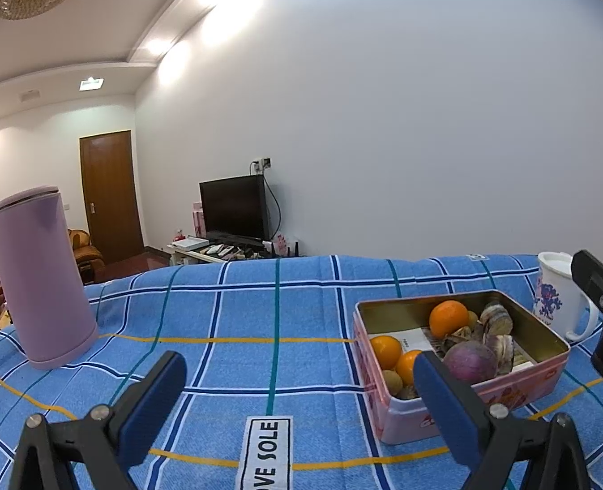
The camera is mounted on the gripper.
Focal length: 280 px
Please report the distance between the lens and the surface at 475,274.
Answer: about 33.7 cm
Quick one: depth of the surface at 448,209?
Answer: about 115.4 cm
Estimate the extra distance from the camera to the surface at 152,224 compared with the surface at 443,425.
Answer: about 357.7 cm
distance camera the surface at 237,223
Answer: about 196.9 cm
